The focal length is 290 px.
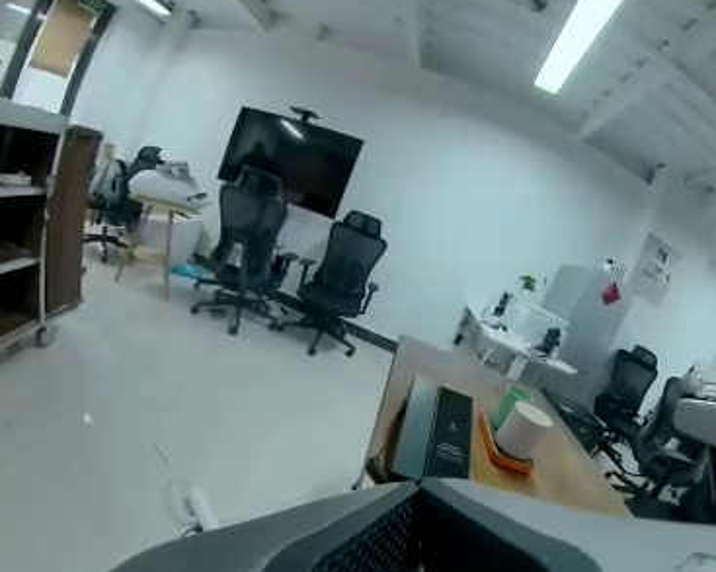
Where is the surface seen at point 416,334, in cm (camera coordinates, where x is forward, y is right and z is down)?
(260.0, 52.5, 44.1)

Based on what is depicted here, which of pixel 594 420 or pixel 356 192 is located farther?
pixel 356 192

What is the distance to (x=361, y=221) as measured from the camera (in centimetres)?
241.5

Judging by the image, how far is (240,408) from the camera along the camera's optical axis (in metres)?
1.33

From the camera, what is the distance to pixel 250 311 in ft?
8.13

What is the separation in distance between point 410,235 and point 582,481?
88.65 inches

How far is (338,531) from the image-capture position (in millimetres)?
73

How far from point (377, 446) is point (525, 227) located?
2.44 meters

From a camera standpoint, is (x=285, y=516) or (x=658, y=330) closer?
(x=285, y=516)

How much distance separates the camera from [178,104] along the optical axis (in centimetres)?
292.8

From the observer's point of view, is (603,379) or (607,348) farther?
(603,379)

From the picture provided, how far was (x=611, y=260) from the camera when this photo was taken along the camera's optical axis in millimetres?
1762

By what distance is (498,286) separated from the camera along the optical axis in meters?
2.36

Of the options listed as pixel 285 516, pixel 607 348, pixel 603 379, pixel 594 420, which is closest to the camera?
pixel 285 516

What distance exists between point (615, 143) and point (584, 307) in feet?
5.62

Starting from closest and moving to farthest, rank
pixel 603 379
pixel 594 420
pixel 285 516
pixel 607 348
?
1. pixel 285 516
2. pixel 594 420
3. pixel 607 348
4. pixel 603 379

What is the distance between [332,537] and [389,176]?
2.66 meters

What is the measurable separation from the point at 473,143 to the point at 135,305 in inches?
113.02

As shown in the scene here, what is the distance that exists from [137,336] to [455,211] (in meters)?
2.44

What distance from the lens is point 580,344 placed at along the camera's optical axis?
5.852 feet

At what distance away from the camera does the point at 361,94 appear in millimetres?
2517

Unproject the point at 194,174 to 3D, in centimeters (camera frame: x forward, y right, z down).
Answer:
(292.1, -171.7, -116.9)

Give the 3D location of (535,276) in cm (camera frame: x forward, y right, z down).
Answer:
(226.4, 151.9, -11.4)
